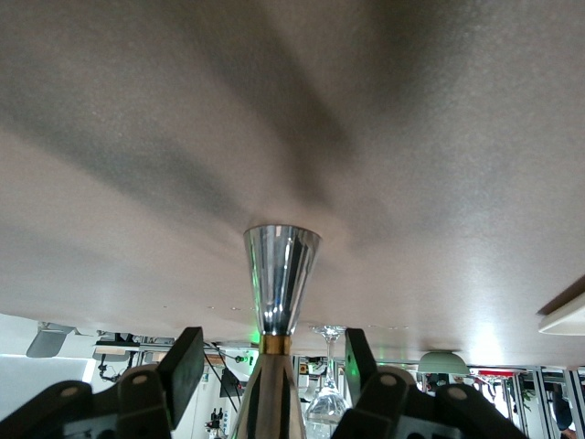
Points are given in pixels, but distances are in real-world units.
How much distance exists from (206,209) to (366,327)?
43.7 centimetres

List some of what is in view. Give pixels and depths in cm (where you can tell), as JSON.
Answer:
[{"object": "glass", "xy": [326, 392]}, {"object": "jigger", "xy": [280, 273], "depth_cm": 16.7}, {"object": "bowl", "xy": [447, 363], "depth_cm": 94.4}]

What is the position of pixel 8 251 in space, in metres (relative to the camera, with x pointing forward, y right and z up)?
(0.233, -0.190, -0.018)

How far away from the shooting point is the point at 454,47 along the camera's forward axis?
6.9cm

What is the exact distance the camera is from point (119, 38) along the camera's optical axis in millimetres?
72

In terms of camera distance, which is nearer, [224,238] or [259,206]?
[259,206]

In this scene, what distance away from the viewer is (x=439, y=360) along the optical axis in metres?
0.953

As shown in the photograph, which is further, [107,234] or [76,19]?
[107,234]

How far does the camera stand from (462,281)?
24.2cm

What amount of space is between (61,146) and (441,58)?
0.365 feet

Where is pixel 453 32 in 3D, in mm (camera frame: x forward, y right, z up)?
(66, 30, 36)

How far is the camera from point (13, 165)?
0.123 meters

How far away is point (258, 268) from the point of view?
172 millimetres

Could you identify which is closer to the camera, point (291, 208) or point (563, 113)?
point (563, 113)

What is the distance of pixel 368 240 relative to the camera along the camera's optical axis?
0.176 m

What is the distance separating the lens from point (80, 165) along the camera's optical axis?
4.76 inches
